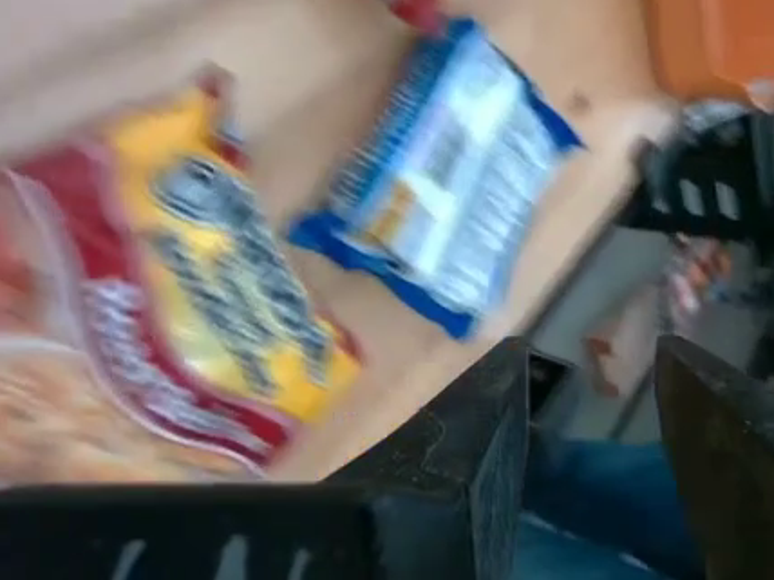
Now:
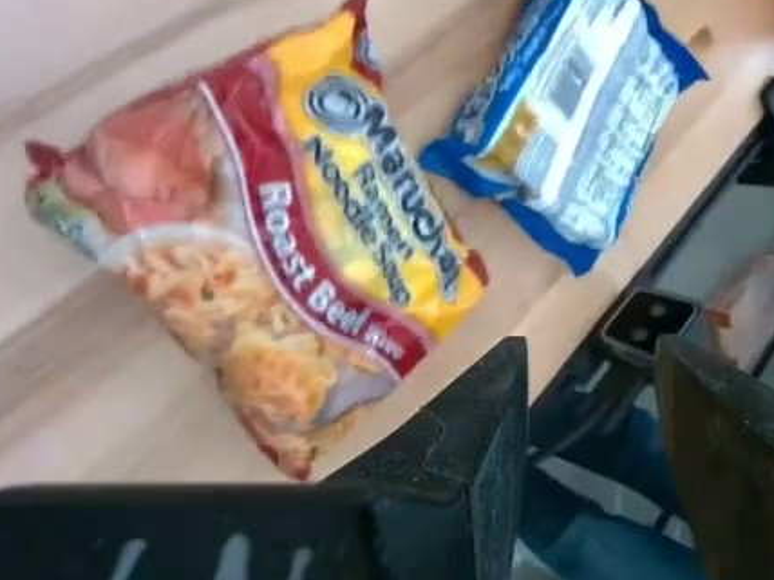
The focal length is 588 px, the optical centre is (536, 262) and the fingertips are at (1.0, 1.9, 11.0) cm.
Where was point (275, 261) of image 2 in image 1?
[108, 366]
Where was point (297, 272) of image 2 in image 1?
[136, 376]
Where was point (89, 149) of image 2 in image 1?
out of view
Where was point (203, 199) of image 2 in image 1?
[17, 305]
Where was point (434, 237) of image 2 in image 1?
[299, 320]
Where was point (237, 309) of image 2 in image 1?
[58, 425]
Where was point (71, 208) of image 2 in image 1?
out of view
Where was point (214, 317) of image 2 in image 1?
[28, 437]
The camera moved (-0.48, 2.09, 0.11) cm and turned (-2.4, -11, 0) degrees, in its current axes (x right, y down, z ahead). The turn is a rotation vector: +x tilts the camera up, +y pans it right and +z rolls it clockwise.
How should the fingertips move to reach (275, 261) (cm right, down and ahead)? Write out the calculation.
Match in image 1: (108, 366)
Lens distortion: small
Corrected for the turn = (108, 366) rotated by (2.4, 11, 0) degrees = (263, 331)
Disparity in y = 331 - 261 = 70 px
Pixels from centre = 331 - 262 = 69 px
Depth = (focal length * move down - pixels from centre * move ahead) / disparity = (588 * 2.09 - 69 * 0.11) / 70 = (1228.92 - 7.59) / 70 = 1221.33 / 70 = 17.4 cm
Right of the camera = (x - centre x) * depth / focal length = (275 - 536) * 17.4 / 588 = -7.7 cm
Down from the camera = (y - centre y) * depth / focal length = (261 - 262) * 17.4 / 588 = 0.0 cm
Offset = (right, down, depth) - fingertips = (-7.7, 0.0, 17.4) - (1.0, 1.9, 11.0) = (-8.7, -1.9, 6.4) cm
Is that point where the fingertips would close? no
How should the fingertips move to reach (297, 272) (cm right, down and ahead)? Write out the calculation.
Match in image 1: (136, 376)
Lens distortion: small
Corrected for the turn = (136, 376) rotated by (2.4, 11, 0) degrees = (286, 341)
Disparity in y = 341 - 272 = 69 px
Pixels from centre = 341 - 262 = 79 px
Depth = (focal length * move down - pixels from centre * move ahead) / disparity = (588 * 2.09 - 79 * 0.11) / 69 = (1228.92 - 8.69) / 69 = 1220.23 / 69 = 17.7 cm
Right of the camera = (x - centre x) * depth / focal length = (297 - 536) * 17.7 / 588 = -7.2 cm
Down from the camera = (y - centre y) * depth / focal length = (272 - 262) * 17.7 / 588 = 0.3 cm
Offset = (right, down, depth) - fingertips = (-7.2, 0.3, 17.7) - (1.0, 1.9, 11.0) = (-8.2, -1.6, 6.7) cm
Is that point where the fingertips would close? no
